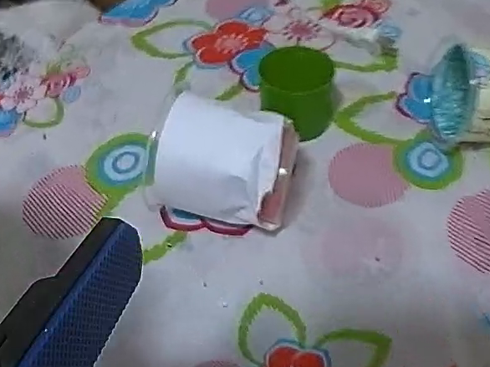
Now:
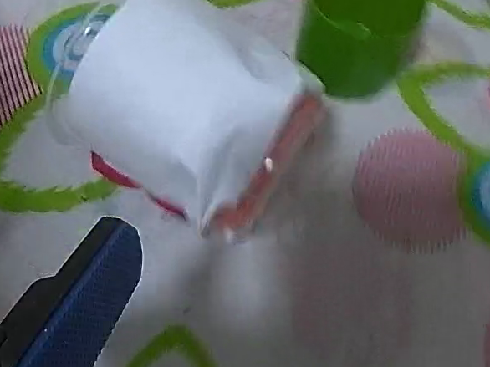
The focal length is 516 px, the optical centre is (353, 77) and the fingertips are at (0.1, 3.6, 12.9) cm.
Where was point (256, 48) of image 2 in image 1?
[251, 111]
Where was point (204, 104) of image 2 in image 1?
[237, 143]
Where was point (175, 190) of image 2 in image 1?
[234, 199]
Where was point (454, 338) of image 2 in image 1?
[429, 245]
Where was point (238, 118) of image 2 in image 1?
[258, 144]
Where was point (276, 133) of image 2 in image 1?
[280, 151]
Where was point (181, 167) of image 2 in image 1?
[236, 179]
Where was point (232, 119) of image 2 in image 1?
[256, 146]
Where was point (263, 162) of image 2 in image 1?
[278, 171]
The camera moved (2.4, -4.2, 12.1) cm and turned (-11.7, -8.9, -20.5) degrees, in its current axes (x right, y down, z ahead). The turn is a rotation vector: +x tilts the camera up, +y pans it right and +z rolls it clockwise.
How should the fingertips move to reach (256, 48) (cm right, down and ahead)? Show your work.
Match in image 1: (251, 111)
Lens distortion: small
Without the rotation = (251, 111) rotated by (11.7, 8.9, 20.5) degrees = (344, -16)
Shift in x = 344 - 256 = 88 px
Pixels from centre = 344 - 353 = -9 px
Depth = (focal length * move right - pixels from centre * move ahead) / shift = (516 * 2.4 - (-9) * 12.1) / 88 = (1238.4 - (-108.9)) / 88 = 1347.3 / 88 = 15.3 cm
Right of the camera = (x - centre x) * depth / focal length = (256 - 353) * 15.3 / 516 = -2.9 cm
Down from the camera = (y - centre y) * depth / focal length = (48 - 77) * 15.3 / 516 = -0.9 cm
Offset = (right, down, depth) - fingertips = (-2.9, -0.9, 15.3) - (0.1, 3.6, 12.9) = (-3.0, -4.5, 2.4) cm
Between the fingers? no
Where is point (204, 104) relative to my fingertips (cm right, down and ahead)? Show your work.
Match in image 1: (237, 143)
Lens distortion: small
Without the rotation = (237, 143) rotated by (11.7, 8.9, 20.5) degrees = (321, 9)
Shift in x = 321 - 204 = 117 px
Pixels from centre = 321 - 353 = -32 px
Depth = (focal length * move right - pixels from centre * move ahead) / shift = (516 * 2.4 - (-32) * 12.1) / 117 = (1238.4 - (-387.2)) / 117 = 1625.6 / 117 = 13.9 cm
Right of the camera = (x - centre x) * depth / focal length = (204 - 353) * 13.9 / 516 = -4.0 cm
Down from the camera = (y - centre y) * depth / focal length = (104 - 77) * 13.9 / 516 = 0.7 cm
Offset = (right, down, depth) - fingertips = (-4.0, 0.7, 13.9) - (0.1, 3.6, 12.9) = (-4.1, -2.9, 1.0) cm
Between the fingers? no
